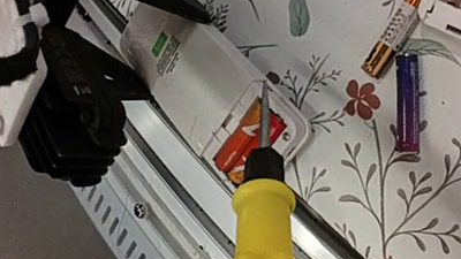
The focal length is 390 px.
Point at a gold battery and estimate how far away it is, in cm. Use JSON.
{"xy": [393, 33], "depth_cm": 16.8}
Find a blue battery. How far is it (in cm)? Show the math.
Position in the image: (407, 104)
Opposite edges: (407, 55), (407, 153)
Span in the image = 153 - 55 = 98 px
Actual span ~ 4.3 cm
Depth = focal length * actual span / span in the image = 390 * 4.3 / 98 = 17.1 cm
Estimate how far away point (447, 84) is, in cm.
16.2
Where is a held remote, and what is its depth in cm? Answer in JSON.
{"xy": [191, 70], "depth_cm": 20.9}
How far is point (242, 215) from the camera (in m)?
0.103
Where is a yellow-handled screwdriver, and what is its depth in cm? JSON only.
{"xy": [265, 246], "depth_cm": 9.0}
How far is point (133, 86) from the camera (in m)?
0.224
